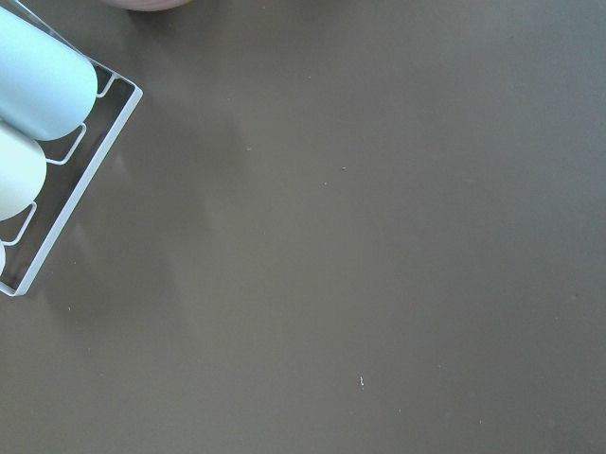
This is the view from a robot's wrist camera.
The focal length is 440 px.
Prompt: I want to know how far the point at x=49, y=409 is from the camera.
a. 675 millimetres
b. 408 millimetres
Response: b. 408 millimetres

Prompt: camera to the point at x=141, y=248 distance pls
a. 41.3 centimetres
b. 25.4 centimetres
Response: a. 41.3 centimetres

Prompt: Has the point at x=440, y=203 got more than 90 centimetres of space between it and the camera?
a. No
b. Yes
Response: a. No

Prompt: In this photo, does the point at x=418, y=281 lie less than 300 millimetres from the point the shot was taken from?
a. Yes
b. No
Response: b. No

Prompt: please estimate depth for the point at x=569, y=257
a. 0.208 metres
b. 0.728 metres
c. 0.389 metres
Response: c. 0.389 metres

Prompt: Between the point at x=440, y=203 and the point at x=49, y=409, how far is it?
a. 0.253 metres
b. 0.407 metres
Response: b. 0.407 metres

